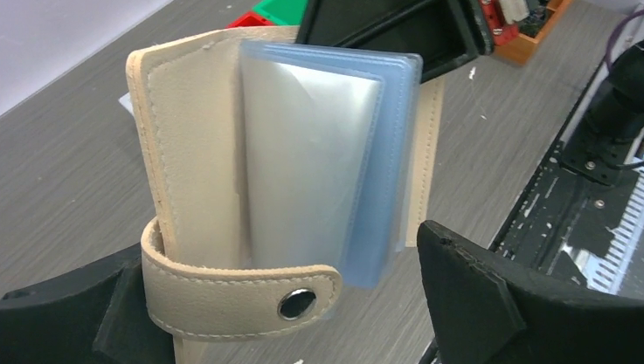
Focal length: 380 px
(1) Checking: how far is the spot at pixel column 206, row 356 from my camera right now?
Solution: 16.1 in
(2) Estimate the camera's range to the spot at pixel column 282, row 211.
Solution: 5.4 in
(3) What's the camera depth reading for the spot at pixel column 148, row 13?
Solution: 27.8 in
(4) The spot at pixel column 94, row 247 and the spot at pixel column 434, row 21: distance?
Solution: 19.5 in
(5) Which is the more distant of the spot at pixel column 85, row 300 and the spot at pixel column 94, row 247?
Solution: The spot at pixel column 94, row 247
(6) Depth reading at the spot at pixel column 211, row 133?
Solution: 4.6 in
